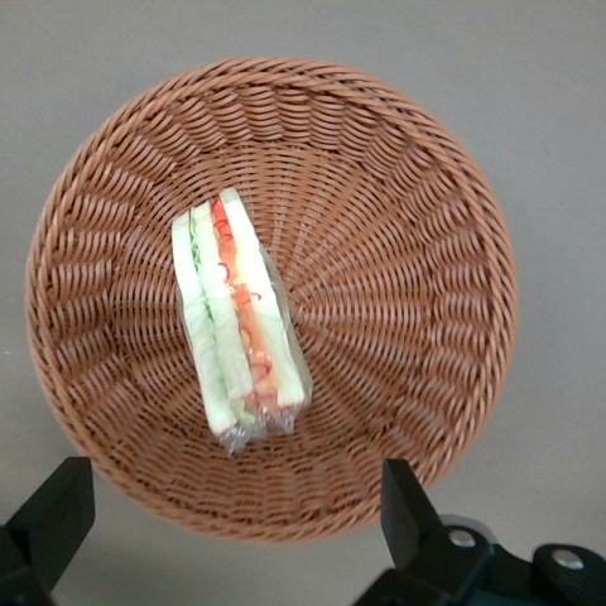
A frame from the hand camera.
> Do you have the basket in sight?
Yes.
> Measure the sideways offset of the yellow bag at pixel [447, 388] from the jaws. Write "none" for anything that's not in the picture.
none
